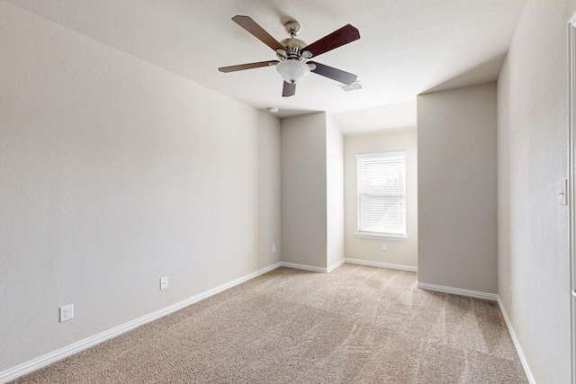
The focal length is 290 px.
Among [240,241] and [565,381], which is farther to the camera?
[240,241]

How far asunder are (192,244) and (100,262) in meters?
1.04

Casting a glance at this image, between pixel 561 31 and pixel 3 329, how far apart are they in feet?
12.5

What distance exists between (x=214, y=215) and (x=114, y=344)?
5.64ft

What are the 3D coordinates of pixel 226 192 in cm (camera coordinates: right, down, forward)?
(-85, 1, 399)

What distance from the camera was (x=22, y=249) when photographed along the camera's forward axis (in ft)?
6.92

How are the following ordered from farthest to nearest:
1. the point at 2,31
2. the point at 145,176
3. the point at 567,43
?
the point at 145,176 → the point at 2,31 → the point at 567,43

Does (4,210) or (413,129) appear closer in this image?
(4,210)

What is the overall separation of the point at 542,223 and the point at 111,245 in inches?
129

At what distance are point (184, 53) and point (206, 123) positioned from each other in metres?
1.02

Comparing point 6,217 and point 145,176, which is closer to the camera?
point 6,217

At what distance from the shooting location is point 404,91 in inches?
147

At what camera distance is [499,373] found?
207 centimetres

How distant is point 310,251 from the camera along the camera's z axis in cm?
481

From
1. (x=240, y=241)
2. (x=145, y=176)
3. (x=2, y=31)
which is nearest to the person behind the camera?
(x=2, y=31)

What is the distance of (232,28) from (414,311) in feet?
10.8

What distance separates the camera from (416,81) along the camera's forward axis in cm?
341

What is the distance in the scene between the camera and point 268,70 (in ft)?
10.2

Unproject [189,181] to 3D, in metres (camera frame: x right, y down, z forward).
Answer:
(-1.17, -0.13, 3.43)

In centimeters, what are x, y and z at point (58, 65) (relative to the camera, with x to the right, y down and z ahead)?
(-183, -101, 231)

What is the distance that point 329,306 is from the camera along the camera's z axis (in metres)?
3.33

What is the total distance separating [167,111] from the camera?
316 centimetres

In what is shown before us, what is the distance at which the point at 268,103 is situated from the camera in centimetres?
428
